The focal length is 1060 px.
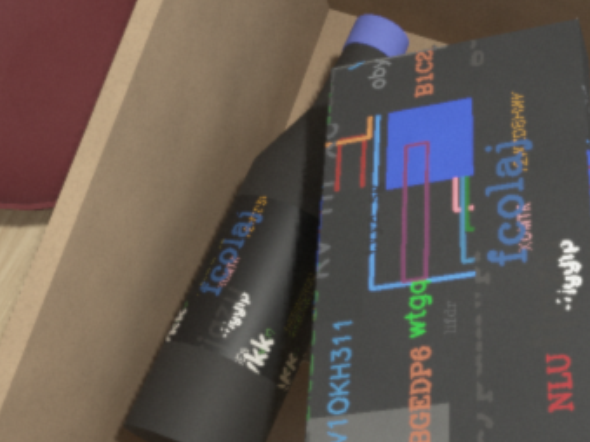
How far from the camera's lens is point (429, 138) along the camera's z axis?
41.2 cm

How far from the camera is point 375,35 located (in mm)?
532

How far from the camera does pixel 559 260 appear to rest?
360mm

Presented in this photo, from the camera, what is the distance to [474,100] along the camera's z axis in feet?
1.355

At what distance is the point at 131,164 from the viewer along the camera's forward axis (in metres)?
0.434

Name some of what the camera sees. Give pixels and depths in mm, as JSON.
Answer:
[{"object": "box", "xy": [462, 277], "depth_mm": 372}]

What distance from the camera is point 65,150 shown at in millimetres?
644

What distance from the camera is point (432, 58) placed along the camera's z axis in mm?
433
